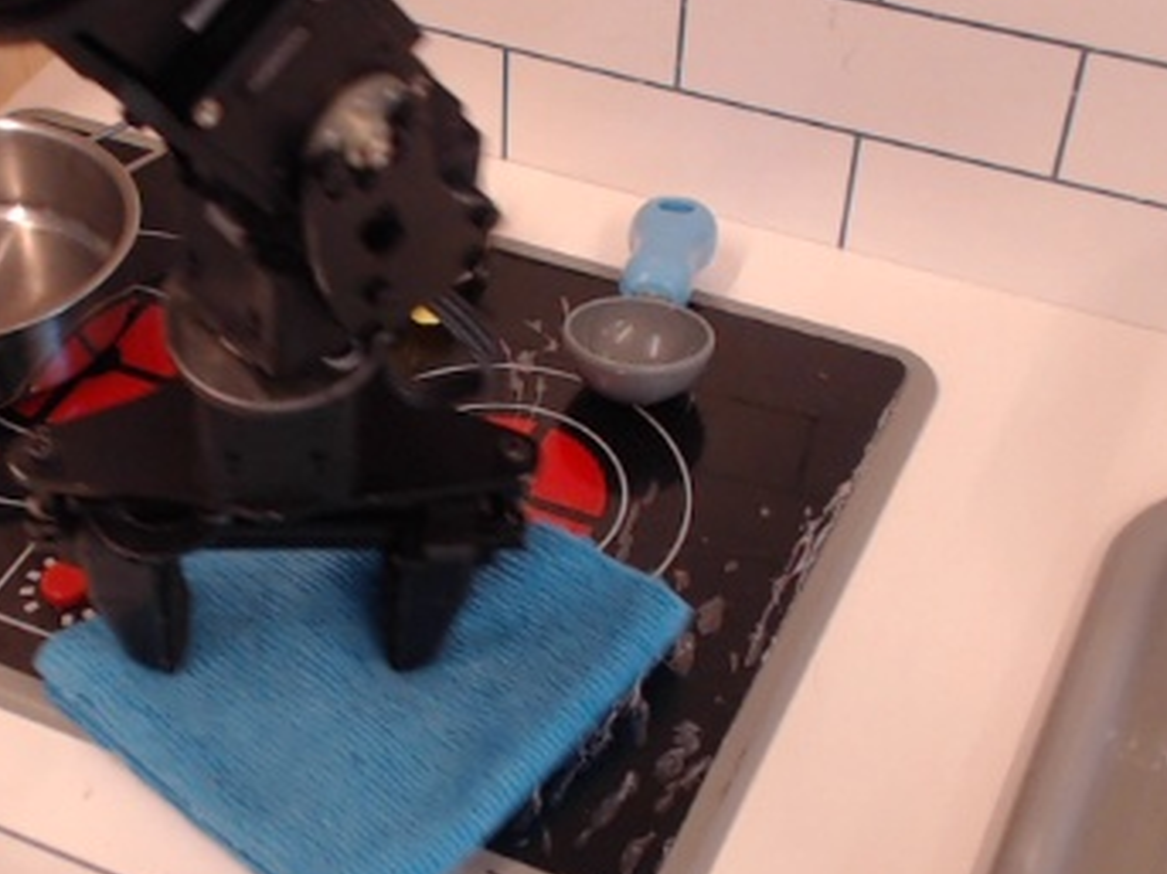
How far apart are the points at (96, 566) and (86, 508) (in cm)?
1.2
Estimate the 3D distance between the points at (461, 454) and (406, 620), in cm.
4.5
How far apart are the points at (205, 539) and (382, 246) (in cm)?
10.6
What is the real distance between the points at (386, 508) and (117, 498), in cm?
5.4
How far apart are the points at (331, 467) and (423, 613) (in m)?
0.054
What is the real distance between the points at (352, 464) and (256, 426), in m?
0.032
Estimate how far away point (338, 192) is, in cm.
30.9
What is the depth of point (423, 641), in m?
0.443
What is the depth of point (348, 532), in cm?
42.1
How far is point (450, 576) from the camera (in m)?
0.419
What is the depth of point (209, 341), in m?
0.361
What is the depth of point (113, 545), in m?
0.407
